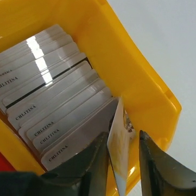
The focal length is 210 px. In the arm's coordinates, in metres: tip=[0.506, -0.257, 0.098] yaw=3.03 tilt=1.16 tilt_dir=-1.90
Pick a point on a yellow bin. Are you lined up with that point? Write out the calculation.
Yellow bin: pixel (151, 88)
Where the gripper would land, going straight down: (121, 137)
Offset right in the picture: about 0.028 m
Offset up in the picture: about 0.042 m
Picture right, in the arm's axes = (cos(yaw), sin(yaw)) = (cos(3.03), sin(3.03)) = (-0.994, 0.111)
Picture up, in the arm's axes = (-sin(yaw), cos(yaw)) = (-0.111, -0.994)
Move = offset right * picture right + offset up * picture up = 0.028 * (-0.994, 0.111) + 0.042 * (-0.111, -0.994) = (-0.032, -0.039) m
Target = tip + move = (0.506, -0.257) + (-0.032, -0.039) = (0.474, -0.296) m
Distance to move = sqrt((-0.032)^2 + (-0.039)^2) = 0.050 m
Lined up (within 0.02 m)? 0.050 >= 0.02, so no
